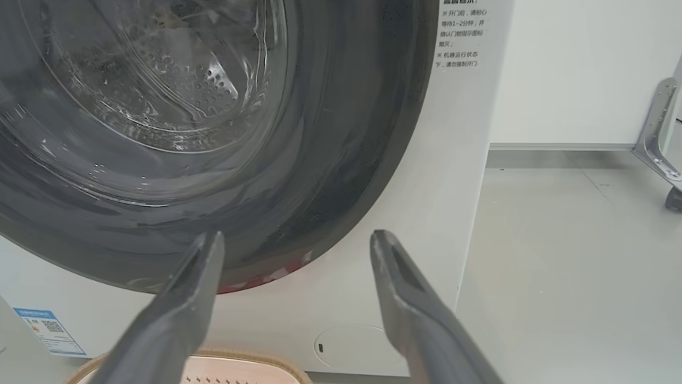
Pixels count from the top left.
**Question:** Can you tell if pixel 210,0 is more than 60 cm away from the camera?
**Answer:** no

**Question:** Which sits further from the lens, the wheeled stand leg @ 670,173 or pixel 392,97?
**Answer:** the wheeled stand leg @ 670,173

**Question:** What's the distance to pixel 621,81 from the camera position?
**Answer:** 90.6 cm

**Question:** Give me the range from the camera to pixel 191,286.
**Answer:** 8.4 cm

**Question:** From the camera, how far is pixel 138,284?
**Answer:** 35.5 cm

**Question:** What's the depth to pixel 624,341?
**Answer:** 56.1 cm

**Question:** Work out how far pixel 431,37 is from the camera's viewpoint.
**Answer:** 25.5 cm

